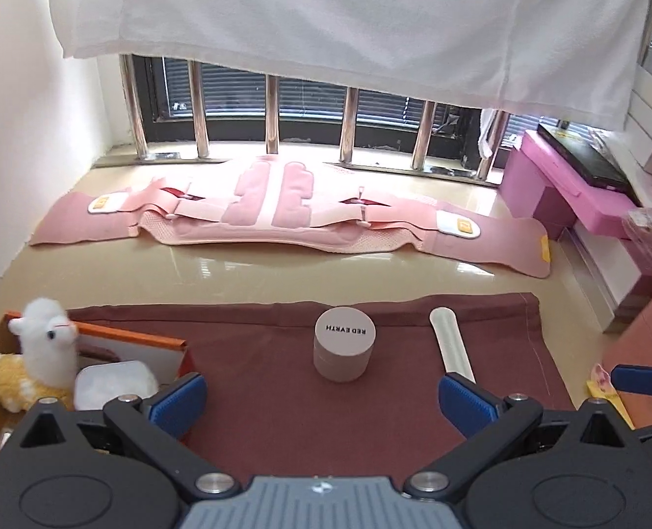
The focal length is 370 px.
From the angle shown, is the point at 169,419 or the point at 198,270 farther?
the point at 198,270

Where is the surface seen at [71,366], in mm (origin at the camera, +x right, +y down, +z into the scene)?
(-221, 85, 255)

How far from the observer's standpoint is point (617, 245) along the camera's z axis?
39.8cm

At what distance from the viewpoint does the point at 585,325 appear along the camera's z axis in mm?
408

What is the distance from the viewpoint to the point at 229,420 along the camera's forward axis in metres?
0.30

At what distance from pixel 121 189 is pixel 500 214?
65.8 centimetres

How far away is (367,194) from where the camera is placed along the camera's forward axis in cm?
55.7

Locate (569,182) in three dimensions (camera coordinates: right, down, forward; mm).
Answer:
(345, -122, 432)

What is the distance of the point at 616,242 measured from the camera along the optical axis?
1.319 feet

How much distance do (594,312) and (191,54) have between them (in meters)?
0.68

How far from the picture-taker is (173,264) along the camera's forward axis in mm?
445

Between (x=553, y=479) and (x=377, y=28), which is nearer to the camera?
(x=553, y=479)

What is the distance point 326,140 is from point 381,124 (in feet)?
0.37

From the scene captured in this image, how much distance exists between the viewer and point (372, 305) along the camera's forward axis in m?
0.40

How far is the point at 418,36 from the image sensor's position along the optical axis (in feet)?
1.42

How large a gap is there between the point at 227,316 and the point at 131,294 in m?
0.14

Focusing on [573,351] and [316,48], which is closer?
[573,351]

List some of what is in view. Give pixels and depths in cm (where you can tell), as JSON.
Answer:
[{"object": "pink belt", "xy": [283, 206], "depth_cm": 53.4}, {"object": "jar", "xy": [345, 344], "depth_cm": 31.5}, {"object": "white tub", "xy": [116, 388]}, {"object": "alpaca toy", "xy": [44, 348], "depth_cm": 23.3}, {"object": "maroon cloth", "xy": [277, 427], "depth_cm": 29.7}]
